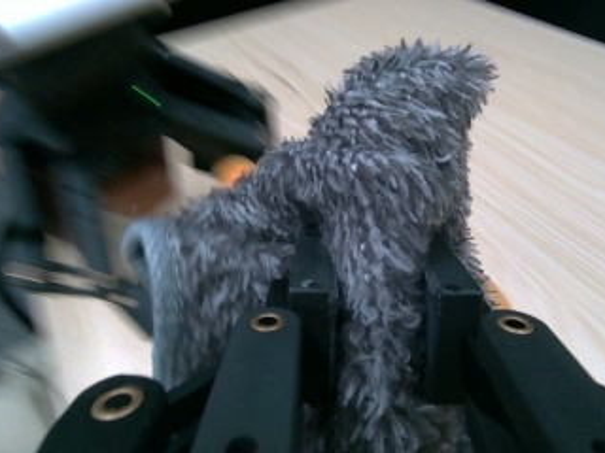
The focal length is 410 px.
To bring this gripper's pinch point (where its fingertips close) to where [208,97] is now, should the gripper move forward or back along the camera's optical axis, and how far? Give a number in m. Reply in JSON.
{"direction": "forward", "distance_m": 0.072}

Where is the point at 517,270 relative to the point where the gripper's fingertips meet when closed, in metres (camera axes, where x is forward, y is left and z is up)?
(0.137, -0.119, -0.021)

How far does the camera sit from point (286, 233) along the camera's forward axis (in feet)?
0.308

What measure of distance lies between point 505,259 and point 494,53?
11.99 inches

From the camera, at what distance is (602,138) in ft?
1.092

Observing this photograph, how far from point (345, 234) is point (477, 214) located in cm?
23.3

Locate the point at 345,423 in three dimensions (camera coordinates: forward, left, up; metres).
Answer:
(0.077, -0.008, -0.037)

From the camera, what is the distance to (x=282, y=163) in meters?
0.091

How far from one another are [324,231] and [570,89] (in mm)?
421

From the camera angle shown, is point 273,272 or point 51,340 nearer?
point 273,272

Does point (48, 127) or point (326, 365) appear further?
point (48, 127)

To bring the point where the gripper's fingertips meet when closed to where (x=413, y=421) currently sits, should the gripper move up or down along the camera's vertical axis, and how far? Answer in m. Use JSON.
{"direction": "down", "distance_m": 0.031}

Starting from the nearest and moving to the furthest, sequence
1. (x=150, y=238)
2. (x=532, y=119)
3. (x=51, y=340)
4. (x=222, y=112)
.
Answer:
(x=150, y=238)
(x=222, y=112)
(x=51, y=340)
(x=532, y=119)

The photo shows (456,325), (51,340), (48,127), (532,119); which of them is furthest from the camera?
(532,119)

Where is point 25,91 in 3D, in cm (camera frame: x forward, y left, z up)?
(14.5, 9.4, 4.6)

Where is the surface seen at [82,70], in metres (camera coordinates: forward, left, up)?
(0.154, 0.080, 0.057)

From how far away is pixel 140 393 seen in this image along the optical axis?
60 mm

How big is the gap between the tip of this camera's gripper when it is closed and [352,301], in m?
0.035

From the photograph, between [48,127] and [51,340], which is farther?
[51,340]

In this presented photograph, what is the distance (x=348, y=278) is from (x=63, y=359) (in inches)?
8.58

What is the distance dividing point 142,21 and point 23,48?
0.145 ft

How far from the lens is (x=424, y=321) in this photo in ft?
0.255

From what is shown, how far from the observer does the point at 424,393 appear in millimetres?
77

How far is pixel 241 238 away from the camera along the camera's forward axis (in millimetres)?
94

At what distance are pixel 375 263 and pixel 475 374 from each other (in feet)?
0.084

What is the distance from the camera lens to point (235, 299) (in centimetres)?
9.1

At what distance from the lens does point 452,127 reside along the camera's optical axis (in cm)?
8.5
